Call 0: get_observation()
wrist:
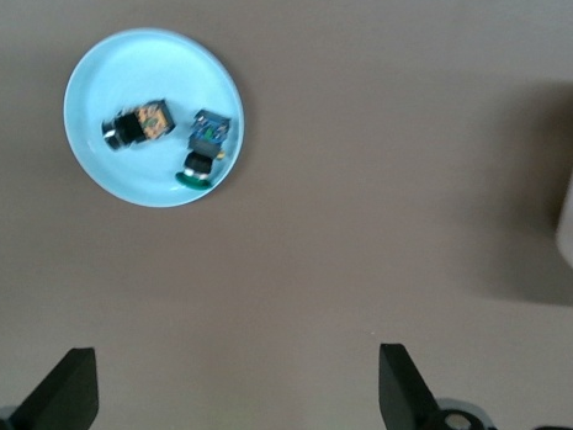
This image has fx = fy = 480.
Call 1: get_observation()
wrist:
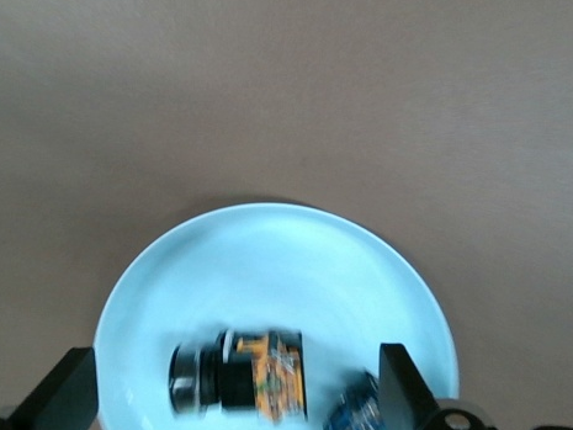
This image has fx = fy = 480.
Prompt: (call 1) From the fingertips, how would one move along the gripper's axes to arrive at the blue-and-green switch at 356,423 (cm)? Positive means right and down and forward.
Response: (5.2, 6.6, 6.4)

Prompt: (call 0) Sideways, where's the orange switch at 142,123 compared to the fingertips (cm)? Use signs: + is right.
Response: -12.0

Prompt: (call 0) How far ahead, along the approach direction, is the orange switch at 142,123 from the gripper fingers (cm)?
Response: 32.3

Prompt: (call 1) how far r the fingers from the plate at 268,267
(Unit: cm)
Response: 8.8

